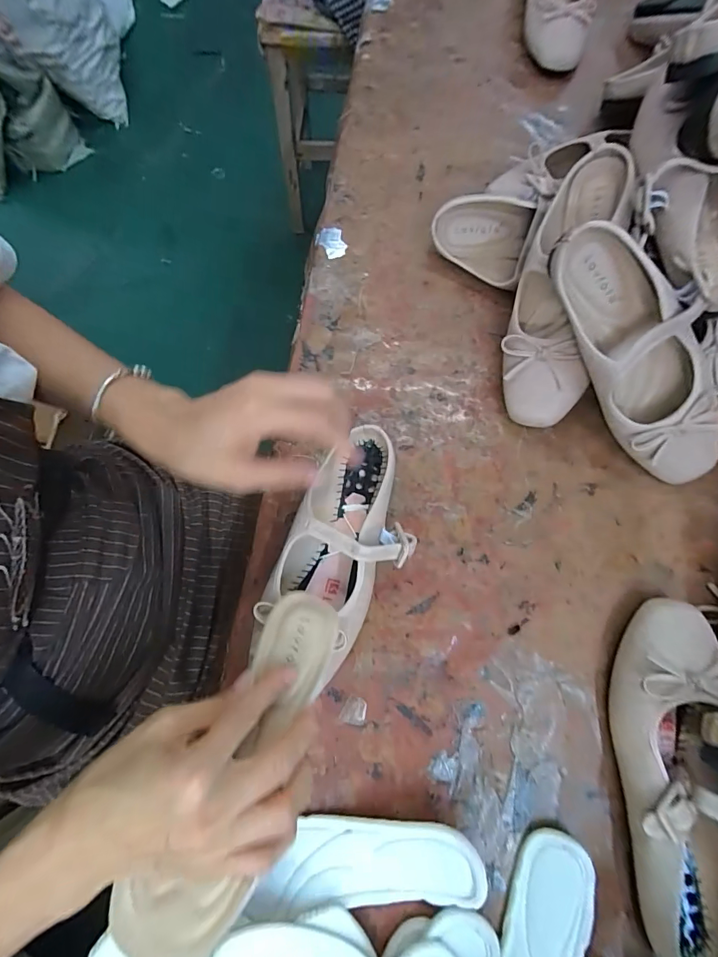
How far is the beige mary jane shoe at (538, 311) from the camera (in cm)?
38.0
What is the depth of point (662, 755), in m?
0.280
